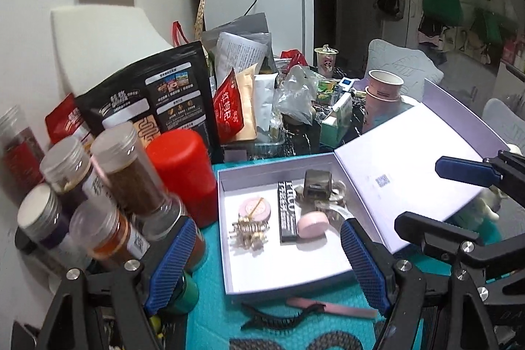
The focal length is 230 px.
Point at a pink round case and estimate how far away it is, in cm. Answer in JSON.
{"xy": [312, 223], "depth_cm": 31.1}
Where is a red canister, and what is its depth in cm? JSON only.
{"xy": [182, 174], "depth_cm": 29.4}
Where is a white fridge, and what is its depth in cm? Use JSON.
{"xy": [267, 5], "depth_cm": 83.3}
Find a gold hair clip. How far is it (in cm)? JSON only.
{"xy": [249, 232], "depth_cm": 32.2}
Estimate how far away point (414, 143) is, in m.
0.329
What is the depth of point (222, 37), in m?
0.547
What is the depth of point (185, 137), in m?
0.317
